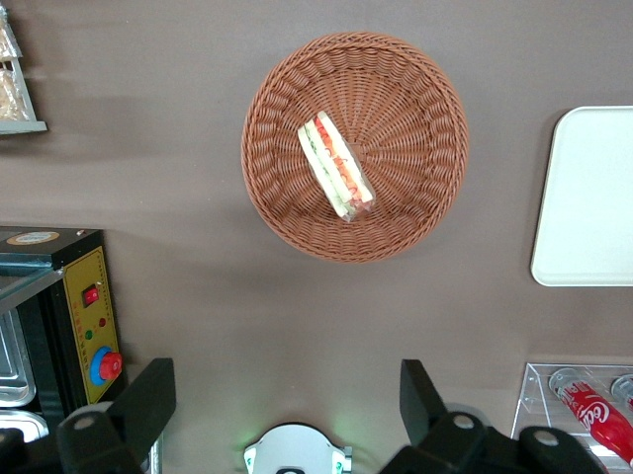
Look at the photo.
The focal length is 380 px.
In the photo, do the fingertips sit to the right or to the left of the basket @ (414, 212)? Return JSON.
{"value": "left"}

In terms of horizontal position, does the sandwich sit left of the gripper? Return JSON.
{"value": false}

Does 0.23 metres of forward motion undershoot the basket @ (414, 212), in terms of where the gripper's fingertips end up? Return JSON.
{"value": true}

